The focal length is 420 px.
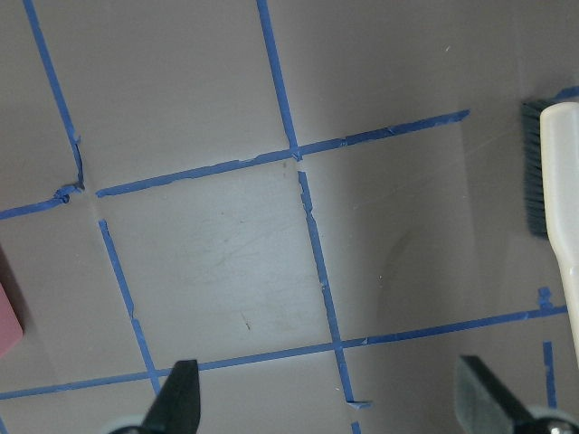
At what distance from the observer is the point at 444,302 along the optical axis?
0.49m

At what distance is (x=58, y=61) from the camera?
45.0 centimetres

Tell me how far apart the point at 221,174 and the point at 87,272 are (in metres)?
0.21

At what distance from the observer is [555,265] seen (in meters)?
0.47

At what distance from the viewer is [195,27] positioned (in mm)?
431

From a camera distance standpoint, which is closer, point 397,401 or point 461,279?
point 461,279

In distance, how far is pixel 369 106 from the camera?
1.438 ft

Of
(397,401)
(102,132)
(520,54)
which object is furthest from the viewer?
(397,401)

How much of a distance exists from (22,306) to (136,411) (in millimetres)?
200

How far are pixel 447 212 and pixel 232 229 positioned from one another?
0.24 meters

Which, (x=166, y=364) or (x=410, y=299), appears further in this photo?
(x=166, y=364)

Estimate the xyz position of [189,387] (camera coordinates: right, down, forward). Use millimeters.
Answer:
(-32, 53, 131)

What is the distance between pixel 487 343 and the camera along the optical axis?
19.45 inches

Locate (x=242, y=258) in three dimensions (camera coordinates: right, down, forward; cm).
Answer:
(-5.7, 4.6, 49.0)

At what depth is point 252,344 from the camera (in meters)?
0.52

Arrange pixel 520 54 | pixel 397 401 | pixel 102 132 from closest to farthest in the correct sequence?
pixel 520 54 → pixel 102 132 → pixel 397 401

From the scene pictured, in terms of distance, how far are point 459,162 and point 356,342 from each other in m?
0.24

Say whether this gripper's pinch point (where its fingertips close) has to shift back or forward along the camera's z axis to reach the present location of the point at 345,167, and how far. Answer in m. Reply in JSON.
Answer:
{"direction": "forward", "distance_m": 0.296}

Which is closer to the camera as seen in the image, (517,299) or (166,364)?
(517,299)

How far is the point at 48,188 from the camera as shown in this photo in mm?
486

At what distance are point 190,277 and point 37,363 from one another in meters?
0.25

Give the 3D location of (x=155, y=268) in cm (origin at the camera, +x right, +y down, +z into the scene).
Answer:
(-16.4, 6.0, 50.2)

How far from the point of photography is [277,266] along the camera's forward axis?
19.27 inches

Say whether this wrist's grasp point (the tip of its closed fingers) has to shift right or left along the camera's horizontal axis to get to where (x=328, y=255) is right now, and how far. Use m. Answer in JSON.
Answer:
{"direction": "right", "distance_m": 0.030}

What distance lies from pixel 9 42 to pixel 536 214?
1.959 ft

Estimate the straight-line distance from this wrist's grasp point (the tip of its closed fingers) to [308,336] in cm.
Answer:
35.9

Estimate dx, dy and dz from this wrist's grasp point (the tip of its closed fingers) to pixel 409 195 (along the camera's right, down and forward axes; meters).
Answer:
(0.115, -0.083, 0.298)
